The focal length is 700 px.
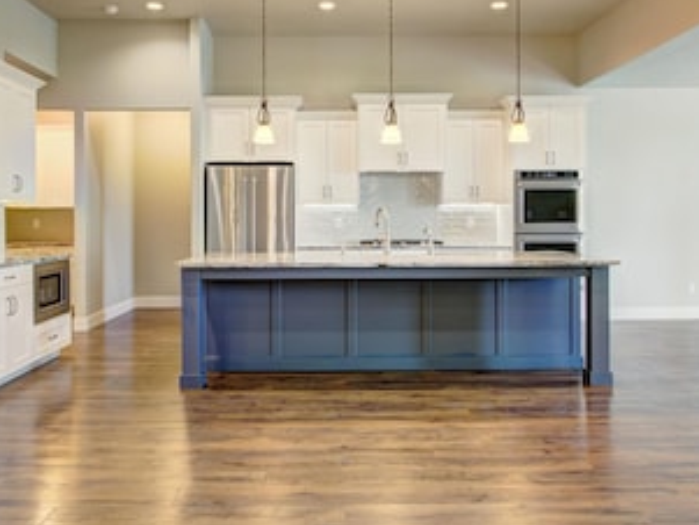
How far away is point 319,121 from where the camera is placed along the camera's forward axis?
7.32m

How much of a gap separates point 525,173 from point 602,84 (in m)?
1.42

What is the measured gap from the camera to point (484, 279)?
5076mm

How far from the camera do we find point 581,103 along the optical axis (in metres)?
7.40

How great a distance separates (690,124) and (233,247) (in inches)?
213

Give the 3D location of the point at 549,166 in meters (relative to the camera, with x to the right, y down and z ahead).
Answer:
(2.09, -1.03, 7.39)

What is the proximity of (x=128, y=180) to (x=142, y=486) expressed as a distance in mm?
6390

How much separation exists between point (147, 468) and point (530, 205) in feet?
17.0

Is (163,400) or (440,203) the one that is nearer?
(163,400)

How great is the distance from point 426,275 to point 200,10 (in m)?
3.65

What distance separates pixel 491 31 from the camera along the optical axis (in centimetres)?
756

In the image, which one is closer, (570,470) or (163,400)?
(570,470)

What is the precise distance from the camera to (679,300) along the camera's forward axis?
322 inches

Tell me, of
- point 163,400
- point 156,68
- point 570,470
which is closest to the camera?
point 570,470

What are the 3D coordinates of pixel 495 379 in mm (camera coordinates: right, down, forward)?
(1021, 812, 5043)

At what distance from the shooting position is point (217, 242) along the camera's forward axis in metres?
7.06

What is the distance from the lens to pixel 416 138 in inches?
287

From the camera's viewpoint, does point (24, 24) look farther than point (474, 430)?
Yes

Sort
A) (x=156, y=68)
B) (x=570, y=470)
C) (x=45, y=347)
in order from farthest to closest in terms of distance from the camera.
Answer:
(x=156, y=68)
(x=45, y=347)
(x=570, y=470)

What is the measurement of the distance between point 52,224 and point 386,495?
19.9ft

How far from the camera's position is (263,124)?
5363mm

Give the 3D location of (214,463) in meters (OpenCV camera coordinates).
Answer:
(-0.64, 0.93, 3.33)

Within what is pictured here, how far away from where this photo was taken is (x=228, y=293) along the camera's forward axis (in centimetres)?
513
